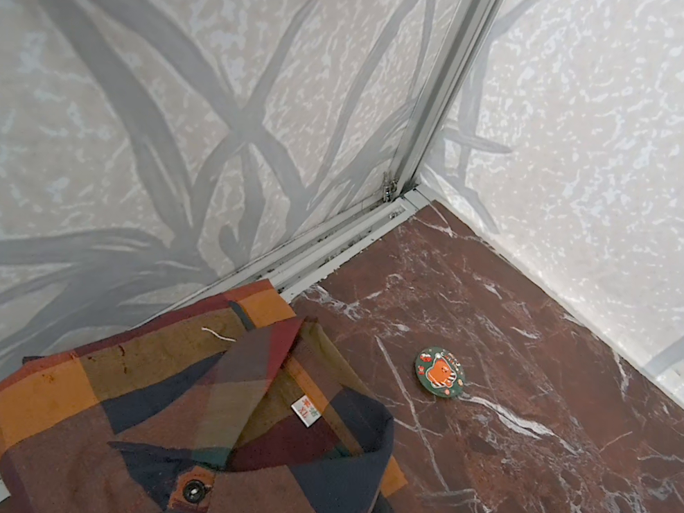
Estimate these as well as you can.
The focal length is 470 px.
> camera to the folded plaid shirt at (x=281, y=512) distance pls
25.9 cm
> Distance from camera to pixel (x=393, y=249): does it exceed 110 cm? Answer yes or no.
no
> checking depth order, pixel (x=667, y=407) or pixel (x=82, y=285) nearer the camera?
pixel (x=82, y=285)
